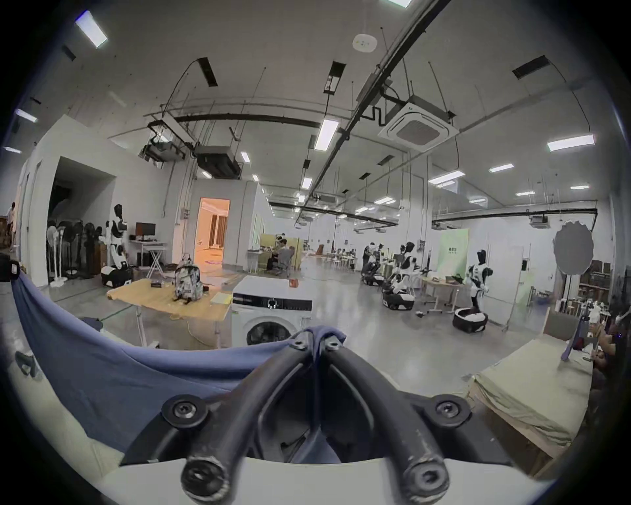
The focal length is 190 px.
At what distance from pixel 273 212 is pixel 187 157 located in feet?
13.612

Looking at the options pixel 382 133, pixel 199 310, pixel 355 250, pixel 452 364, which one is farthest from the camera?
pixel 355 250

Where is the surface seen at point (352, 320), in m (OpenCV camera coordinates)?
(0.665, 1.231, 3.192)

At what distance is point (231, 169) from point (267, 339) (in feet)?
17.867

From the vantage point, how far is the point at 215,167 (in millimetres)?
4678

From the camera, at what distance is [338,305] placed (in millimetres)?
3983

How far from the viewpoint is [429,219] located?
600.3 cm

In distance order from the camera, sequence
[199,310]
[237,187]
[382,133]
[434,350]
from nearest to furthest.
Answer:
[199,310]
[434,350]
[382,133]
[237,187]

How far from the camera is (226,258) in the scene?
580.1 cm

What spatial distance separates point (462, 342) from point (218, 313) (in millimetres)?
3441

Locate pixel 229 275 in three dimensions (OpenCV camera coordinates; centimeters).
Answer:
(-251.0, 66.5, 505.9)

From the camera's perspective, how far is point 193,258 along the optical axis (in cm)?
557.9

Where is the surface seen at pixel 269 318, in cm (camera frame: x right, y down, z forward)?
(-33.0, 47.0, 126.3)

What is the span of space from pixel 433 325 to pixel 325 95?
5.955m

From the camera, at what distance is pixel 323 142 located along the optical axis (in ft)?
11.889

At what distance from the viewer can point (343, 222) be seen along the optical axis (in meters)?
7.612

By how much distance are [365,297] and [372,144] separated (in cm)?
530.9

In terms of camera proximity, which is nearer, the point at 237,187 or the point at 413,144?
the point at 413,144

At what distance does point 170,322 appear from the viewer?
1.888 m

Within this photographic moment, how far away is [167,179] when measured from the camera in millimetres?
4511

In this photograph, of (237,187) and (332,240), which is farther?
(332,240)

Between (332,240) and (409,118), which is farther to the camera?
(332,240)

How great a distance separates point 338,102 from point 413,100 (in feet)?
9.387
